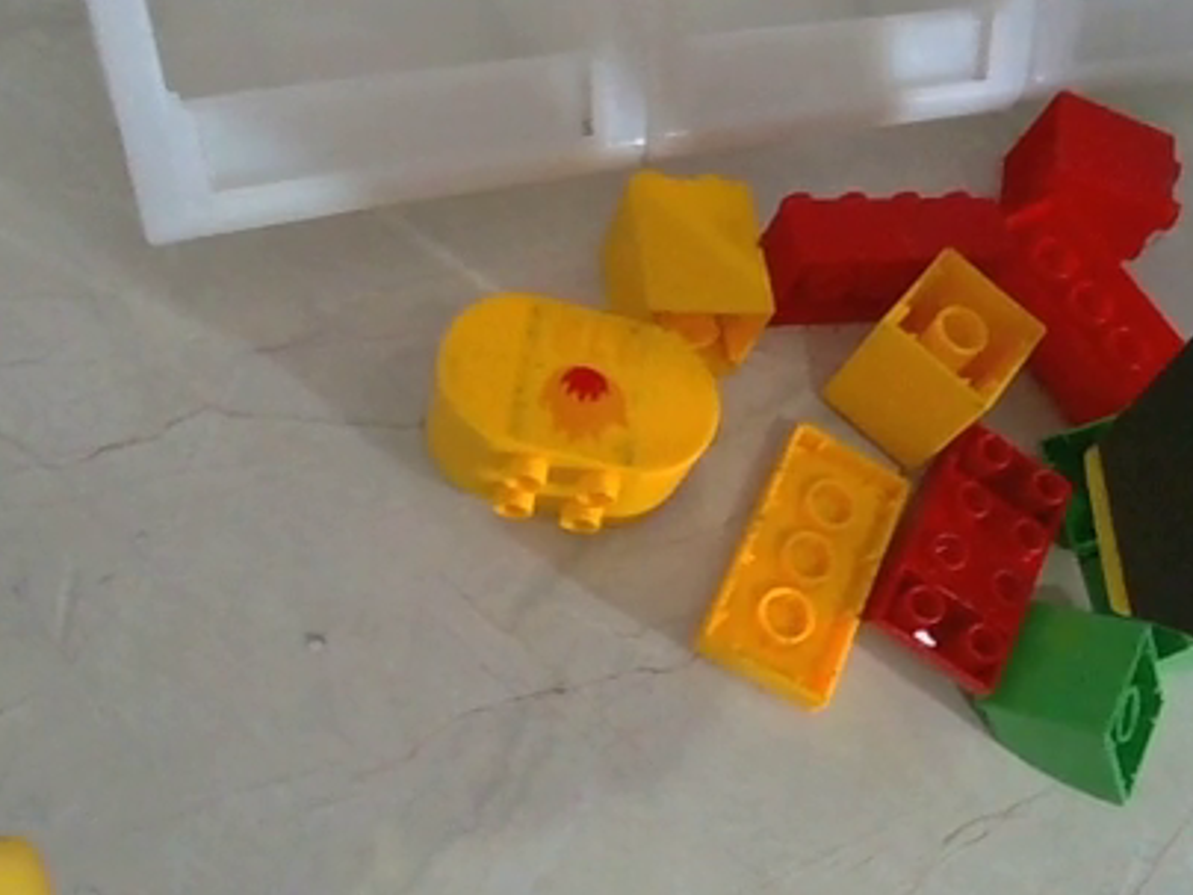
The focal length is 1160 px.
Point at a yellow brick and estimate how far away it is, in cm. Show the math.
Pixel: (789, 607)
Endpoints: (745, 539), (867, 593)
Apparent size = √((867 − 745)² + (593 − 539)²) = 133 px
Real size ≈ 3.1 cm
Distance = focal length × real size ÷ apparent size = 1160 × 3.1 ÷ 133 = 27.0 cm
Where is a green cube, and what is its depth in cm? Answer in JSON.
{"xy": [1076, 707], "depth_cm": 25.8}
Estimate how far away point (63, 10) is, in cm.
29.9
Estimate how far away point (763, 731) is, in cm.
26.5
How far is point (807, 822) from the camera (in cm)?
25.9
